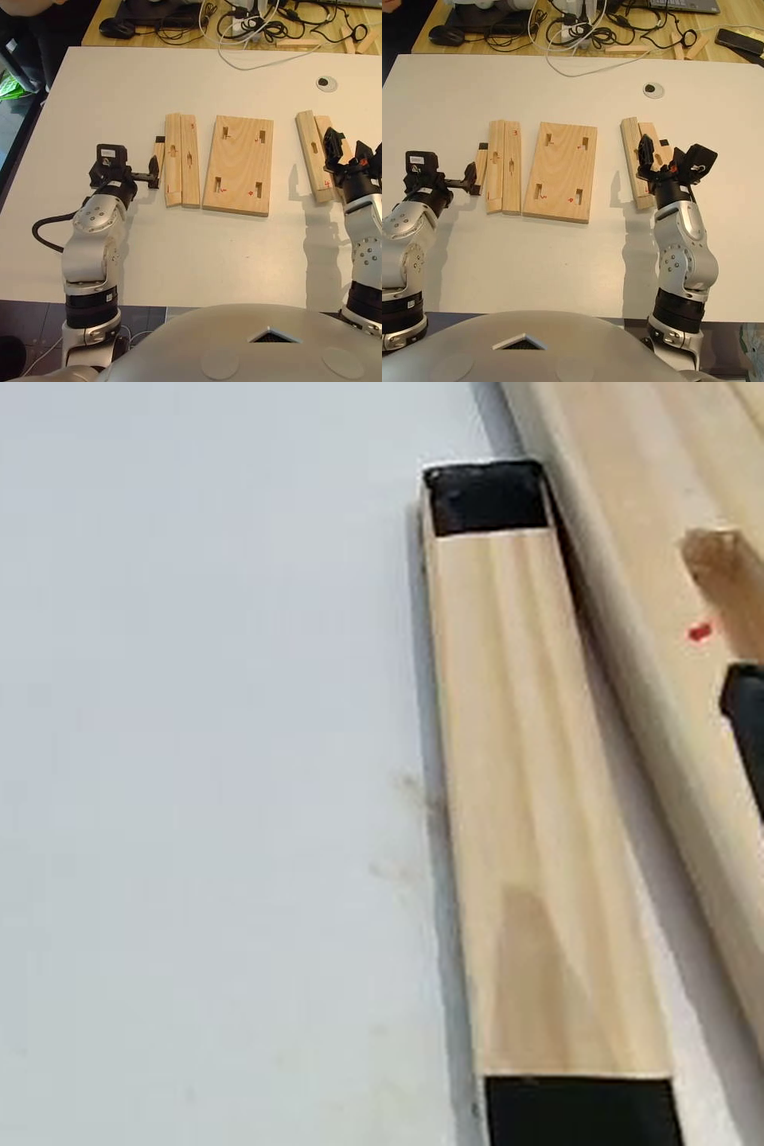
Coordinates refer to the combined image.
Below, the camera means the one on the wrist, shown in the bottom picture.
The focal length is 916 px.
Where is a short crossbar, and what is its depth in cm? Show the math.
Position in the image: (549, 876)
Edge pixels: (454, 894), (635, 867)
Apparent size = √((635 - 454)² + (894 - 867)²) = 183 px
Real size ≈ 2.7 cm
Depth = focal length · real size / apparent size = 916 · 2.7 / 183 = 13.5 cm
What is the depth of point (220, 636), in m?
0.181
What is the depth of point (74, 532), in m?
0.204
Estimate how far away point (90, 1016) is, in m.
0.139
